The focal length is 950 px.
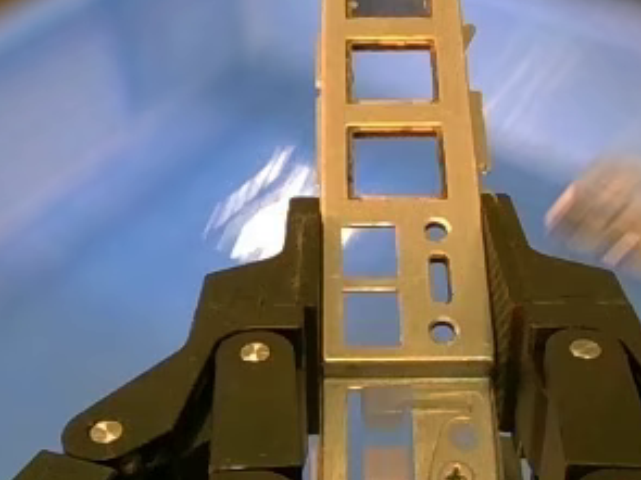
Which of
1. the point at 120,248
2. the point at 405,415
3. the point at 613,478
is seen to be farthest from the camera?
the point at 120,248

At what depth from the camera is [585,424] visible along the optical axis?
0.11 metres

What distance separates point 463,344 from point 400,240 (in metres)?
0.02

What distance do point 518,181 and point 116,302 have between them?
6.13 inches

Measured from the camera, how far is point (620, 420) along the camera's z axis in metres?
0.11

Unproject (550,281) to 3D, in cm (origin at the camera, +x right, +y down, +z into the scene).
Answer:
(3.3, 0.6, 13.6)

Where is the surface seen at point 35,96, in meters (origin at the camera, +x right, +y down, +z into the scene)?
(-0.106, -0.054, 0.355)

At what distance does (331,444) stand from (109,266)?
0.22m

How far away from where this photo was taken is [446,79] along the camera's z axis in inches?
6.90

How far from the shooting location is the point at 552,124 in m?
0.36

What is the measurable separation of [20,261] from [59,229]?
0.065 ft

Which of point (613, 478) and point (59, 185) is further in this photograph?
point (59, 185)

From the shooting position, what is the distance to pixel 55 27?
0.35 metres

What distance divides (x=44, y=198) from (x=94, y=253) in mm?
39

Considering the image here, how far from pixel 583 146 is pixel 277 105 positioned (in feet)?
0.43

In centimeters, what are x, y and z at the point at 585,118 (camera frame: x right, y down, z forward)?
(10.0, -4.6, 35.4)

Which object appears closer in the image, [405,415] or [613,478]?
[613,478]

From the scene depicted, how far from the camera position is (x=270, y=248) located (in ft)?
1.13

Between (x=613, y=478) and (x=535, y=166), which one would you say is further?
(x=535, y=166)

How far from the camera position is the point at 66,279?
33.8 cm

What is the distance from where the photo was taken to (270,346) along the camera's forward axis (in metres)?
0.12

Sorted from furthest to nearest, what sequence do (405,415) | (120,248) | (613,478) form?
(120,248) → (405,415) → (613,478)

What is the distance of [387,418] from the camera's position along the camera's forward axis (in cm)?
14.1
